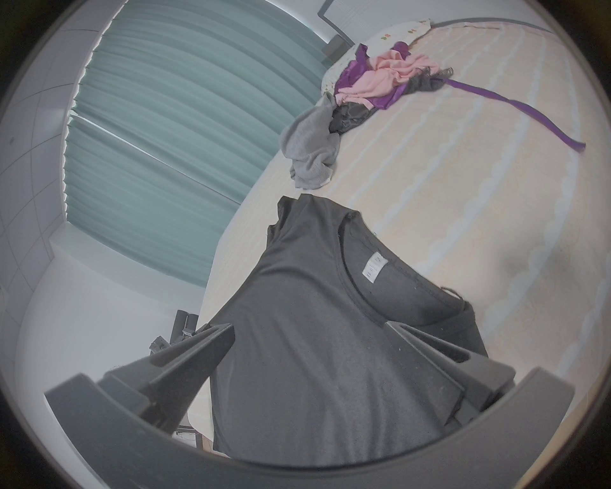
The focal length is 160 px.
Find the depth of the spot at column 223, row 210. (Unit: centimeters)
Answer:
Roughly 168.2 cm.
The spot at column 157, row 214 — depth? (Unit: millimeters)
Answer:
Its depth is about 1482 mm.
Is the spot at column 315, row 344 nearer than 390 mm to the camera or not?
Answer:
yes
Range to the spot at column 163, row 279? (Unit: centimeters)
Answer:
Roughly 190.4 cm.
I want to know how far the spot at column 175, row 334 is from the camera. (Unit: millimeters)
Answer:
Looks like 1598 mm.
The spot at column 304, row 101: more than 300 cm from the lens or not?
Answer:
no
